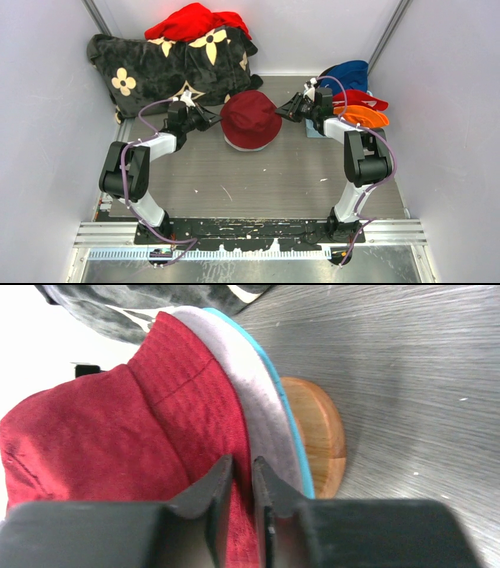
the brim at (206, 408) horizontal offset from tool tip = 0.8 in left
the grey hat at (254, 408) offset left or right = 0.3 in right
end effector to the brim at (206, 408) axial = 0.7 in
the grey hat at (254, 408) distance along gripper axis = 0.7 in
